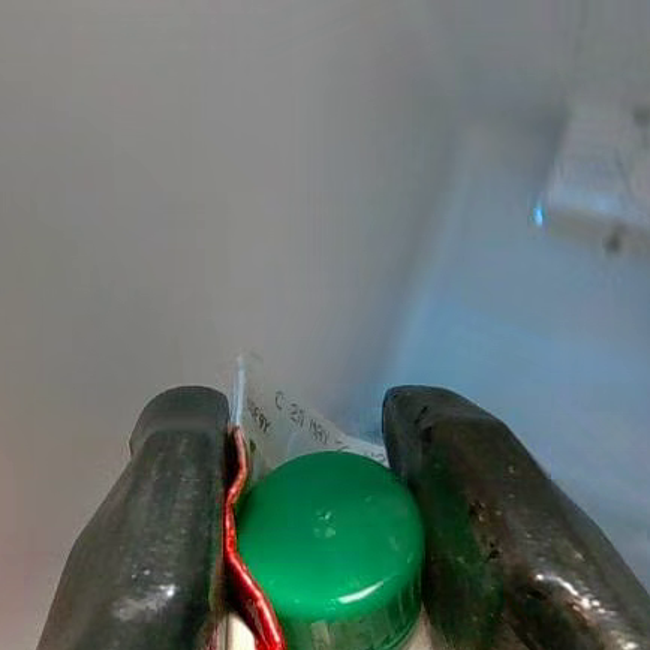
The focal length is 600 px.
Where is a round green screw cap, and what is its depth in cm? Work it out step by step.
Position in the image: (328, 524)
Edge pixels: (268, 594), (422, 527)
Span in the image = sqrt((422 - 268)^2 + (594 - 527)^2) = 168 px
Actual span: about 2.0 cm
Depth = focal length * actual span / span in the image = 600 * 2.0 / 168 = 7.1 cm
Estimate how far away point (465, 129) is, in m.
0.32
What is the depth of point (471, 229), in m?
0.32
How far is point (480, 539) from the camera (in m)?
0.06
